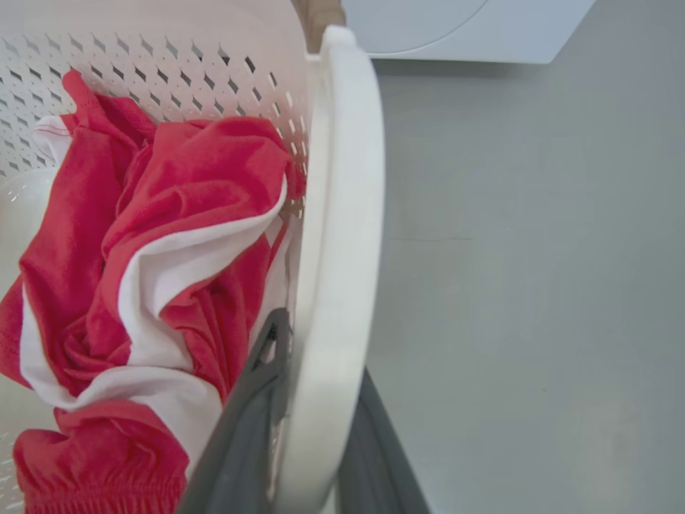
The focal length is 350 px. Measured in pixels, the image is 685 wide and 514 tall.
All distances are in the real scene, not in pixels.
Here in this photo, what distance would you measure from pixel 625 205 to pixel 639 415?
108 mm

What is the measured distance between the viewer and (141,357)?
0.408 ft

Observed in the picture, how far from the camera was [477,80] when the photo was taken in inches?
9.62

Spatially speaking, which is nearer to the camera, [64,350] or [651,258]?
[64,350]

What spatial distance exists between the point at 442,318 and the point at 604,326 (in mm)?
76

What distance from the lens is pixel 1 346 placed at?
14.1 centimetres

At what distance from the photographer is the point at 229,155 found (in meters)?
0.14

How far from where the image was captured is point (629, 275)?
193mm

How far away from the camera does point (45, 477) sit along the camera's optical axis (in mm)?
108

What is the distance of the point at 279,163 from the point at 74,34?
0.12 metres

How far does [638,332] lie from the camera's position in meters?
0.18

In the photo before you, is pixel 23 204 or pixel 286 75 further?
pixel 23 204

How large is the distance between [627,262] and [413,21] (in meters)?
0.18

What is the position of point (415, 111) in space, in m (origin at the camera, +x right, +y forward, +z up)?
(0.046, 0.244, 0.095)

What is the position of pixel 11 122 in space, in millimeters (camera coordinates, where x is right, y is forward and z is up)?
(-195, 186, 81)

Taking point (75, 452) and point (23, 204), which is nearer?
point (75, 452)

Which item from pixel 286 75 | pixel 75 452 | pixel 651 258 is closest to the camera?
pixel 75 452

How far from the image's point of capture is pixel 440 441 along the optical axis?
17.6cm

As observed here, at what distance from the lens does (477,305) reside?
0.20 metres

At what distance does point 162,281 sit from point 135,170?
0.07 metres

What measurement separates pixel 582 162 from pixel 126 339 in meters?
0.26

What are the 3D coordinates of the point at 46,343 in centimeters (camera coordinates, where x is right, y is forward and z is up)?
(-12.2, 12.7, -3.5)

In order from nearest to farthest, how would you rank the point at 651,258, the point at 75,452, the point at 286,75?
the point at 75,452 → the point at 286,75 → the point at 651,258
